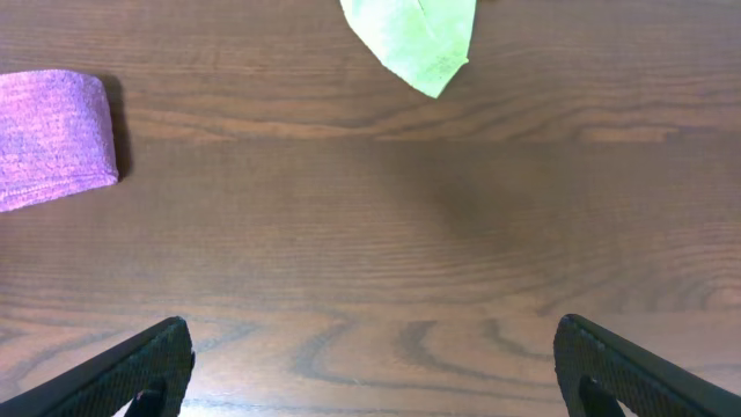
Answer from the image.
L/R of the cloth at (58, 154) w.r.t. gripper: left
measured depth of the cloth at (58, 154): 318 millimetres
